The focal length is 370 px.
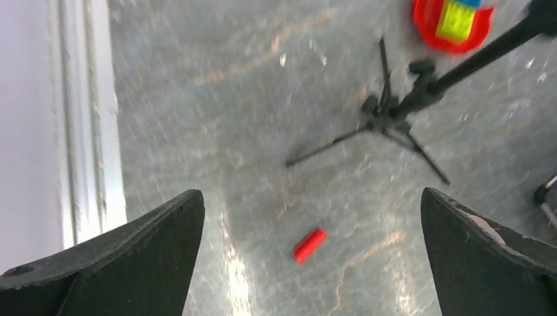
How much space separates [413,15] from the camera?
0.417m

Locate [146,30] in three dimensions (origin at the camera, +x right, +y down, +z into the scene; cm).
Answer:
(-14.4, -14.0, 42.4)

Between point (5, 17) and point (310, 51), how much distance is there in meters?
0.317

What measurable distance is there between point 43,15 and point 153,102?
0.150 m

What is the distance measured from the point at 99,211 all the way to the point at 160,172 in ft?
0.239

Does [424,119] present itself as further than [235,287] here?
Yes

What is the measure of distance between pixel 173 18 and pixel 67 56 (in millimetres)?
118

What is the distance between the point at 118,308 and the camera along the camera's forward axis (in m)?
0.089

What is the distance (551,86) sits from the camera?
441mm

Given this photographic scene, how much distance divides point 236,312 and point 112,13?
0.349 meters

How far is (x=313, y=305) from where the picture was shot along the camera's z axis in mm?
402

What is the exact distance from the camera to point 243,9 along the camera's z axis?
0.432 meters

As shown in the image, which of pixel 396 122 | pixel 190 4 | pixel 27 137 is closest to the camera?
pixel 396 122

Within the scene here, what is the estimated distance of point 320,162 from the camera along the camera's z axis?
1.370 feet

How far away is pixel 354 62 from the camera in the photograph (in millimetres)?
432

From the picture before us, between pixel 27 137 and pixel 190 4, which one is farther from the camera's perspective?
pixel 190 4

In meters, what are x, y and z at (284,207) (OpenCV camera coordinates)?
(0.007, 0.054, 0.411)

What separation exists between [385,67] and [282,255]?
0.233m

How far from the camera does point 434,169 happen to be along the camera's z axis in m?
0.422

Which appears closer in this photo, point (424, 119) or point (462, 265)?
point (462, 265)

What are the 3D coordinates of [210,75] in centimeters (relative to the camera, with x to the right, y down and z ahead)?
(-7.4, -9.1, 42.2)

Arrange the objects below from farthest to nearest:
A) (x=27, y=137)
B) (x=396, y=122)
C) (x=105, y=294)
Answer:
(x=27, y=137)
(x=396, y=122)
(x=105, y=294)

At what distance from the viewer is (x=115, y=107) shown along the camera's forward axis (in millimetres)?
414
